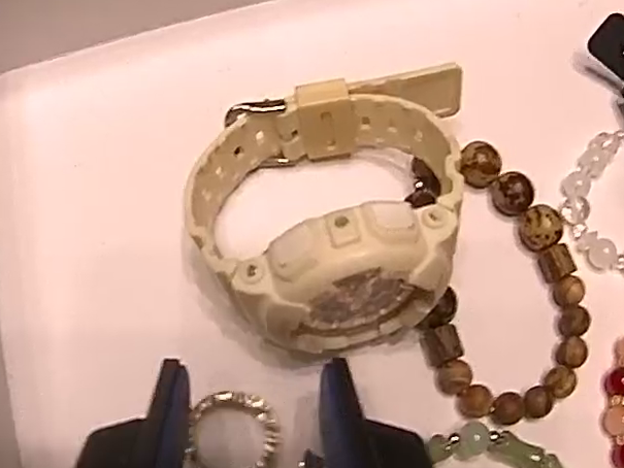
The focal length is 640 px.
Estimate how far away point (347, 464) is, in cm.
8.7
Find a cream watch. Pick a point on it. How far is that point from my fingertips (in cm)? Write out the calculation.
Where the fingertips would meet: at (249, 380), depth ~ 13.1 cm
Cream watch: at (356, 275), depth ~ 11.8 cm
Forward = object depth - fingertip depth = 11.8 - 13.1 = -1.3 cm
Right of the fingertips ~ 2.0 cm
Down from the fingertips ~ -2.3 cm
Total distance = sqrt(forward**2 + right**2 + down**2) = sqrt((-1.3)**2 + 2.0**2 + (-2.3)**2) = 3.3 cm
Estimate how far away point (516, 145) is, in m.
0.17
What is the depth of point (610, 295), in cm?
14.9
